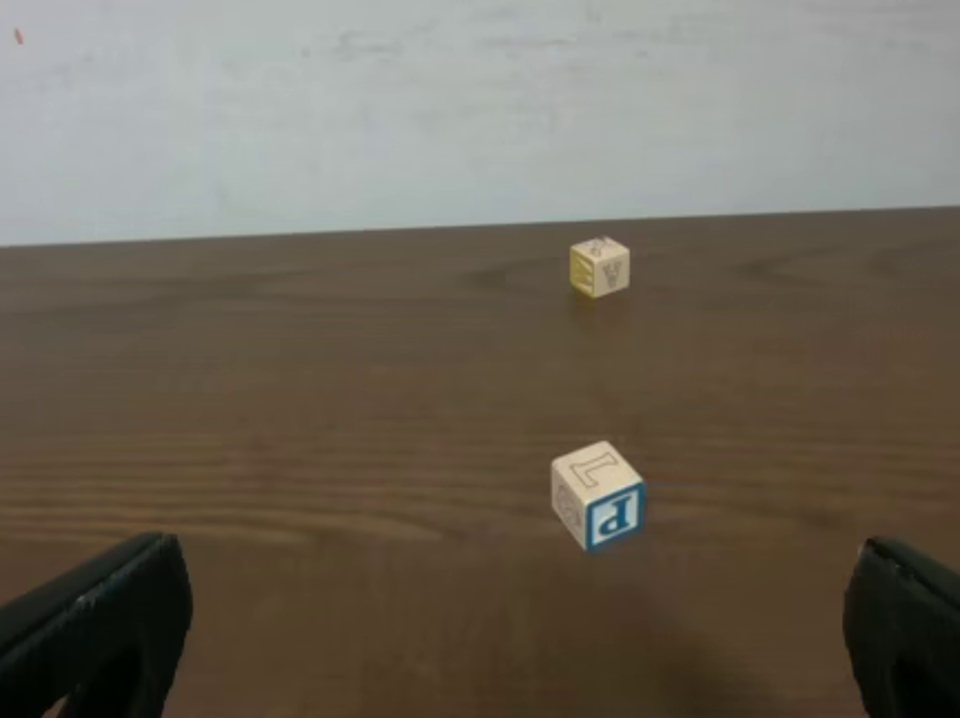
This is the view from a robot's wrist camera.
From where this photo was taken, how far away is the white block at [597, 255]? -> 493mm, roughly.
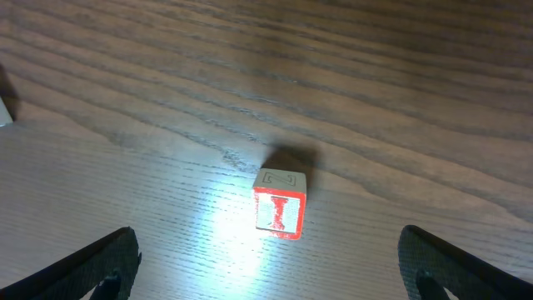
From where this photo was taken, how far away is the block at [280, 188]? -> 147mm, roughly.
